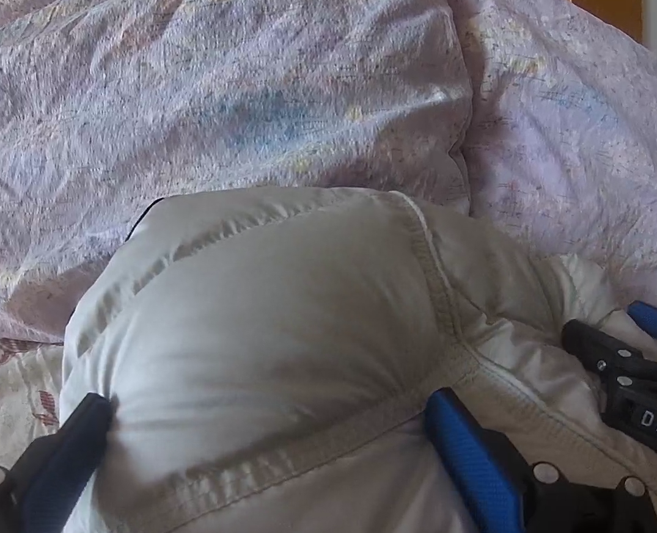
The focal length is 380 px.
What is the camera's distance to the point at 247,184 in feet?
0.65

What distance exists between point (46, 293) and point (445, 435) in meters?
0.23

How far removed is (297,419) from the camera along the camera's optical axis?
0.280ft

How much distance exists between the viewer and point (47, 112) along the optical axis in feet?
0.65

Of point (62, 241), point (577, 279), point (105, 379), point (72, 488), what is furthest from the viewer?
point (62, 241)

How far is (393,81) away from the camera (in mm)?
215

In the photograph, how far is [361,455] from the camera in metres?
0.09

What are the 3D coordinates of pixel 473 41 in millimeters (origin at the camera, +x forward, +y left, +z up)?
(243, -122, 178)

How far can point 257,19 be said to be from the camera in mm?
201

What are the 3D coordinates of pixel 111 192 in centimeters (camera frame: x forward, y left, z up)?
(20.7, 13.6, 5.0)

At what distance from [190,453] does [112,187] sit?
0.19 m

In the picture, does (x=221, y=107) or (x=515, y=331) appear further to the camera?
(x=221, y=107)

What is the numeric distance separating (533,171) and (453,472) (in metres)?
0.25

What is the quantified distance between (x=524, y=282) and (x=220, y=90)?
19.4 cm

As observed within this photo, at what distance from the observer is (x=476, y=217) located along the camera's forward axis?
0.874 ft

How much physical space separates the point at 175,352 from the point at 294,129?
16.4cm

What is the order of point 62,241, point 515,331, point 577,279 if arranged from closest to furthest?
1. point 515,331
2. point 577,279
3. point 62,241

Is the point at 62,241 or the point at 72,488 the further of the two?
the point at 62,241

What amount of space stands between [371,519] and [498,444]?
37 mm

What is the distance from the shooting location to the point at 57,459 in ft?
0.20

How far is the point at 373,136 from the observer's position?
8.24 inches

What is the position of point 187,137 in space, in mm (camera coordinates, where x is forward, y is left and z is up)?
(206, 82, 79)

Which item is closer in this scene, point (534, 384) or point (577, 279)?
point (534, 384)
